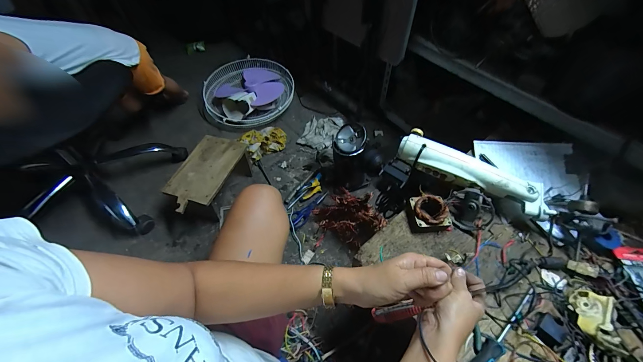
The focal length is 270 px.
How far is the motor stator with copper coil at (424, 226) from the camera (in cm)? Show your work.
Edges: (406, 215), (450, 215)
Physical size ~ 9.8 cm
Size in pixels = 450 - 406 = 44 px
Distance = focal length * physical size / size in pixels = 270 * 9.8 / 44 = 60.1 cm
